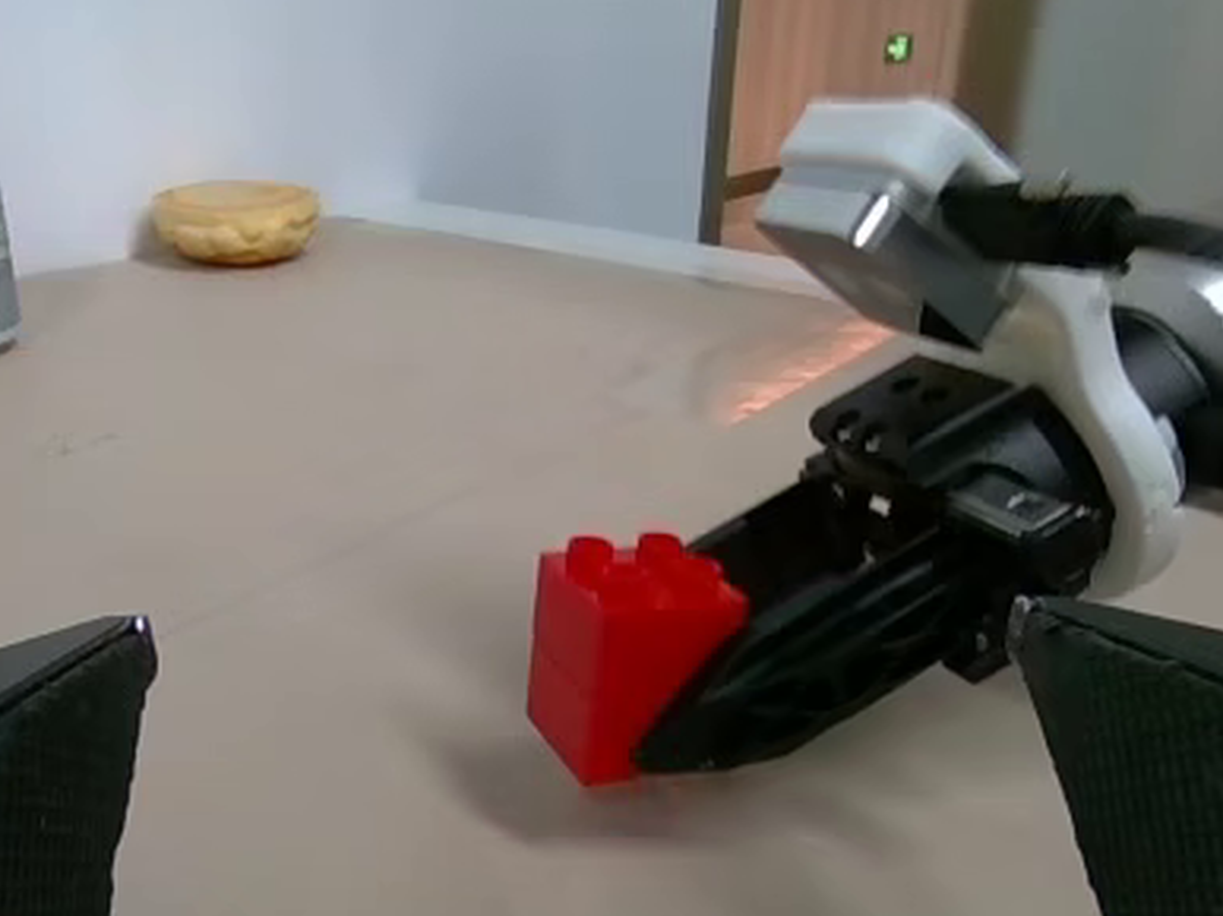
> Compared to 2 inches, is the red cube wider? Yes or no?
no
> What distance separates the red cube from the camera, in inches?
~9.2 inches
